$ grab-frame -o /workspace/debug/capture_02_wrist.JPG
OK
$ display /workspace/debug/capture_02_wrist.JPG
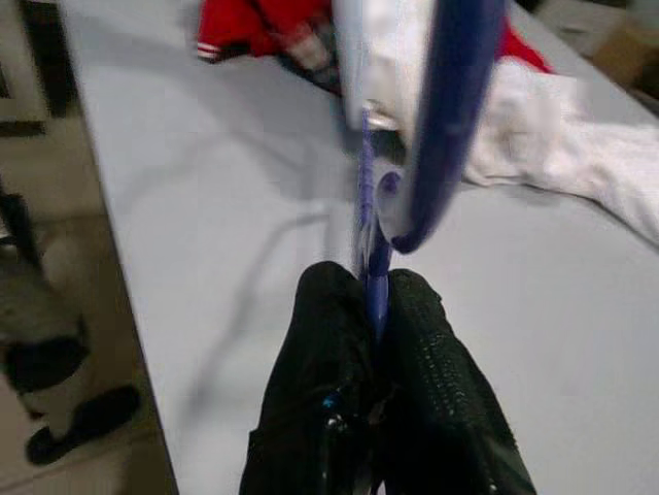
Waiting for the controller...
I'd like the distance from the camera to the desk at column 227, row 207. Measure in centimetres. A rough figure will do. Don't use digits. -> Twenty-three centimetres.
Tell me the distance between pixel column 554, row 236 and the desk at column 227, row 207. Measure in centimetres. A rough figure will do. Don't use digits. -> Twenty-three centimetres.
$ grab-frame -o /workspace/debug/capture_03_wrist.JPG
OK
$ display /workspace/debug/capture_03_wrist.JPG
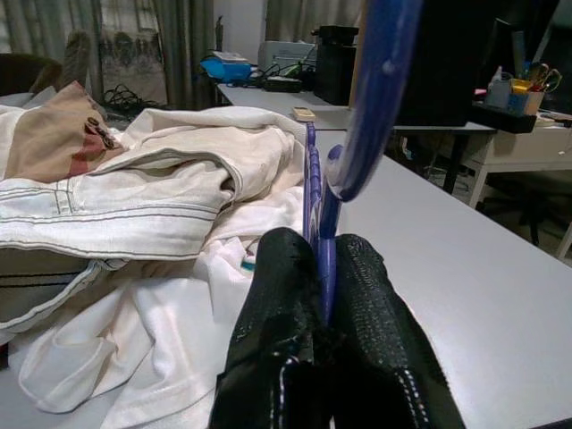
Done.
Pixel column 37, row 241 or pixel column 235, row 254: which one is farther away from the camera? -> Pixel column 235, row 254.
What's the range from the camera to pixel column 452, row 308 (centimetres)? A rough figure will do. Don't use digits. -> Twenty-nine centimetres.
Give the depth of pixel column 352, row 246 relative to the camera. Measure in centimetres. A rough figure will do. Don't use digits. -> Eight centimetres.
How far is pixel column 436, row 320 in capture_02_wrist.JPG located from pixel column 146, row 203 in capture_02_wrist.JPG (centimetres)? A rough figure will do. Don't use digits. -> Nineteen centimetres.
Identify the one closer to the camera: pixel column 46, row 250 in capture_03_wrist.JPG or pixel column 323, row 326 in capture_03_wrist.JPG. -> Pixel column 323, row 326 in capture_03_wrist.JPG.
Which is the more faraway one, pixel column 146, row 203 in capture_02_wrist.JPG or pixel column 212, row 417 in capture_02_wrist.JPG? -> Pixel column 146, row 203 in capture_02_wrist.JPG.
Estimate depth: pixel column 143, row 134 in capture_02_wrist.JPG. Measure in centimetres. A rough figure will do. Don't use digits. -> Twenty-five centimetres.
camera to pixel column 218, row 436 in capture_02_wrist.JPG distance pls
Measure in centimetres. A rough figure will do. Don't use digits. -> Seventeen centimetres.
